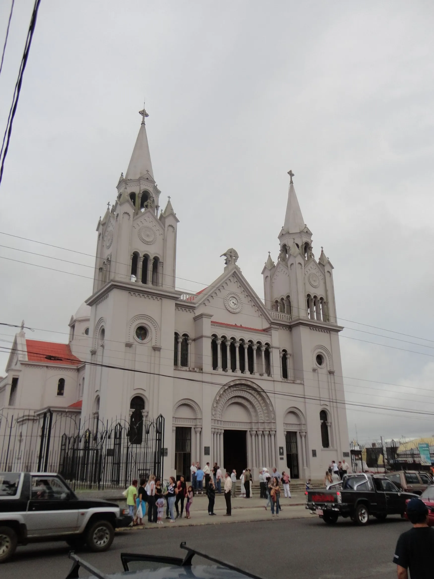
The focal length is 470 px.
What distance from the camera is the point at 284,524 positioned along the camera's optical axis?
16.5m

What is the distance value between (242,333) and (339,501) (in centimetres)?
2064

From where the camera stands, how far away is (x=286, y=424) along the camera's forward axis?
117 ft

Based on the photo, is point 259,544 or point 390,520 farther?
point 390,520

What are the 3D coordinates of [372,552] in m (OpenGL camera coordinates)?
(3.66, -6.15, -11.13)

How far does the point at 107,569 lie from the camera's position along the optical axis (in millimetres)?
9203

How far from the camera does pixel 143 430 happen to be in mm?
28938

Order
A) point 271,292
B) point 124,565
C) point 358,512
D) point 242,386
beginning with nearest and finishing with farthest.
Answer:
point 124,565
point 358,512
point 242,386
point 271,292

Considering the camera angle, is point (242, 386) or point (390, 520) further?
point (242, 386)

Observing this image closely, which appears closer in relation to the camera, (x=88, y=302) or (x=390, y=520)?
(x=390, y=520)

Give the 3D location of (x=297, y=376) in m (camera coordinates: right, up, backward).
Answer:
(6.45, -6.96, -38.16)

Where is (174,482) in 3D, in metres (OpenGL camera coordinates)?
(-1.70, -7.65, -18.78)

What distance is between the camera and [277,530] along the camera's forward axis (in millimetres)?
14750

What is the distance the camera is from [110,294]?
31.5m

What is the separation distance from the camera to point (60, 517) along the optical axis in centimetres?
1077

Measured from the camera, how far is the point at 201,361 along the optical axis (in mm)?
33031

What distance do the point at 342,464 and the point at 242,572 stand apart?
31.6 metres

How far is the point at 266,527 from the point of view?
623 inches

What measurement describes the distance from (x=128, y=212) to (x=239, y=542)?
2544 cm

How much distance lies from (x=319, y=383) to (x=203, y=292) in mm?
12004

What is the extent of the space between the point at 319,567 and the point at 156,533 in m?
6.81

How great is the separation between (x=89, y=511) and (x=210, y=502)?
29.8 feet

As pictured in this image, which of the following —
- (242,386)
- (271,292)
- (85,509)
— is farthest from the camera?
(271,292)
